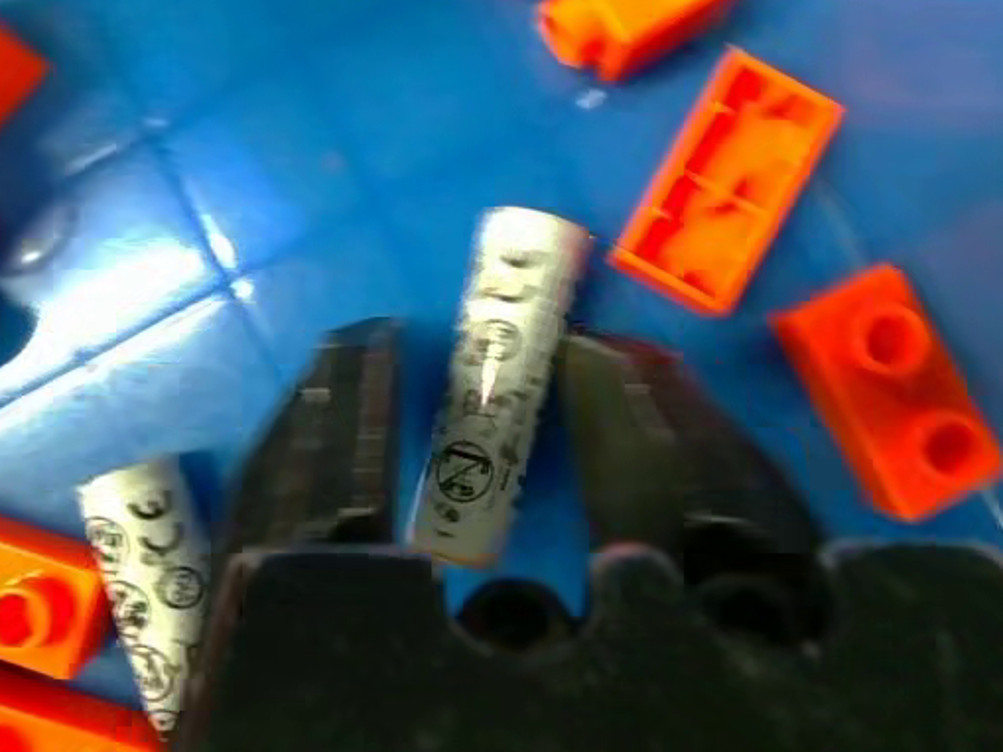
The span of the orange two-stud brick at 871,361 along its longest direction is 3 cm.
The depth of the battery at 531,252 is 10 cm.
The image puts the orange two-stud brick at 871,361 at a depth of 10 cm.
